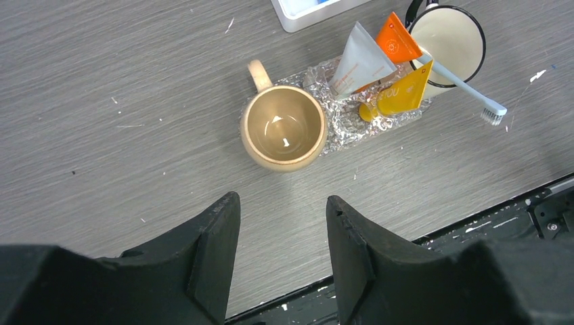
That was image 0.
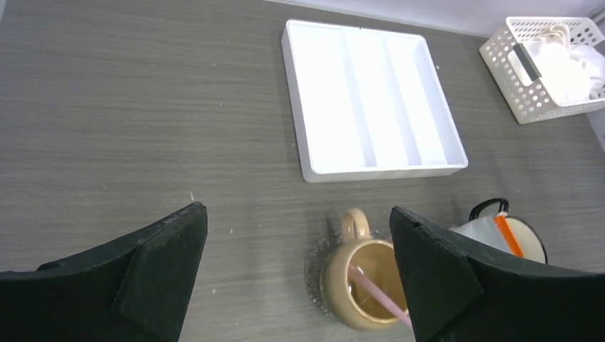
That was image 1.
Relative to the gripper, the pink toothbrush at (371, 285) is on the right.
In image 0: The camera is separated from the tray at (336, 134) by 32.7 centimetres.
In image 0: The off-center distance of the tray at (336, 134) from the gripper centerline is 5.7 centimetres to the right.
